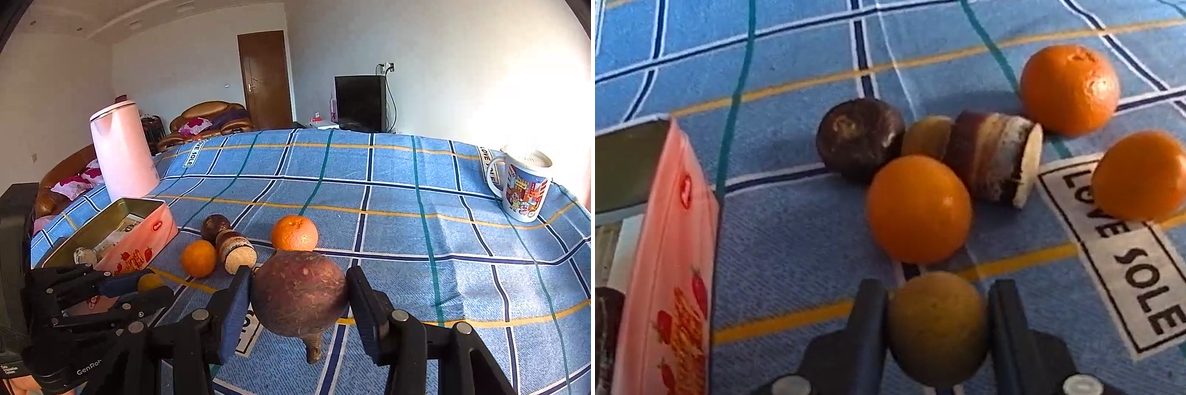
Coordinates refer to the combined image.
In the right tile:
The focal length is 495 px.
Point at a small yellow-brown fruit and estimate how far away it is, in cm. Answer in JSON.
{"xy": [937, 337], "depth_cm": 10.3}
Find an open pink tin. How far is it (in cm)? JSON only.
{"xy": [673, 264], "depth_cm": 14.2}
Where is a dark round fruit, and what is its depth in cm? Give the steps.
Location: (858, 139)
Endpoints: (827, 169), (890, 105)
Span in the image = sqrt((890 - 827)^2 + (169 - 105)^2) = 90 px
Real span ≈ 3.8 cm
Distance from the camera = focal length * real span / span in the image = 495 * 3.8 / 90 = 20.9 cm
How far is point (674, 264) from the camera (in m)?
0.143
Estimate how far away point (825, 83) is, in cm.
27.6
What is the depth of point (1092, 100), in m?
0.208
